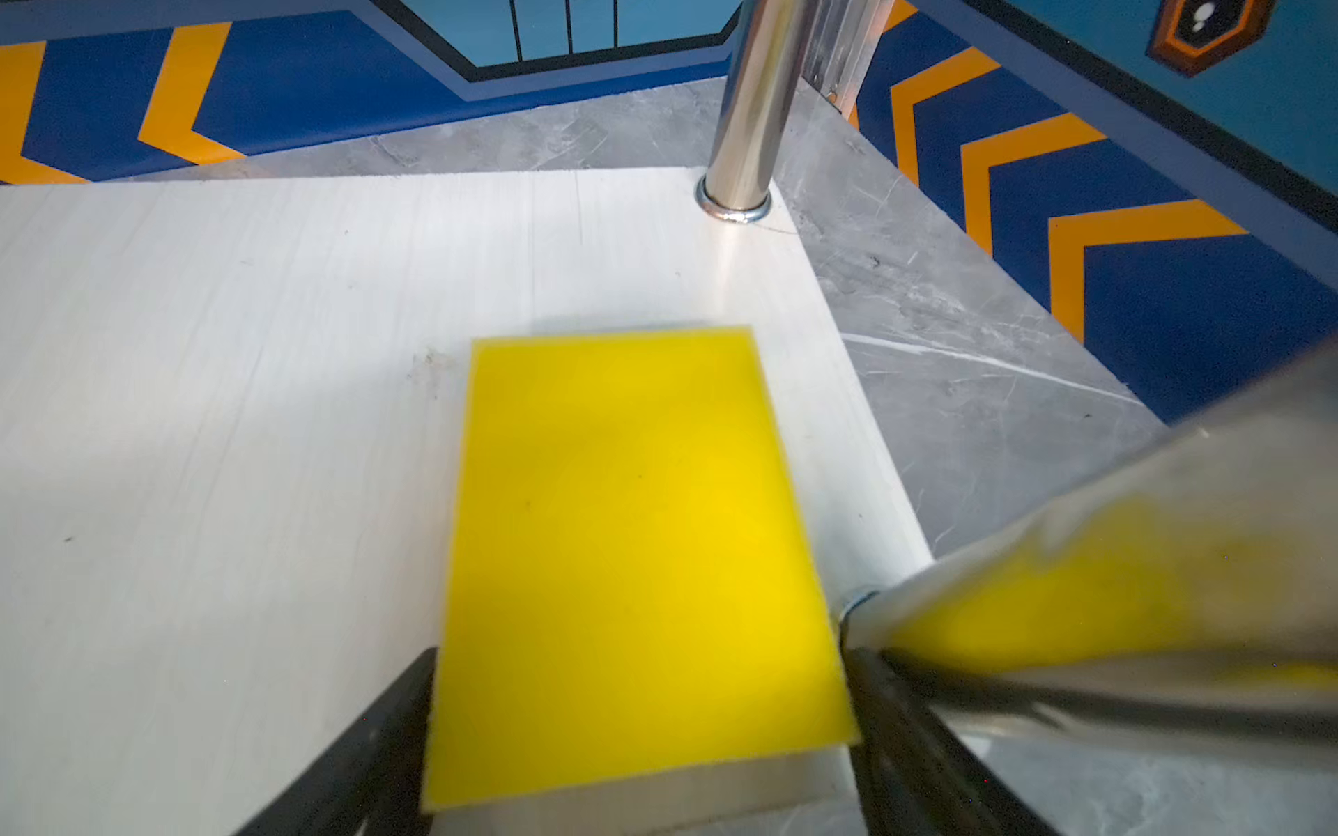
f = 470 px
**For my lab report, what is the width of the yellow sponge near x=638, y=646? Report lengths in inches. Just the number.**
2.7

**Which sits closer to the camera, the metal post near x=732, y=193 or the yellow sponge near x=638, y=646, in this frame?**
yellow sponge

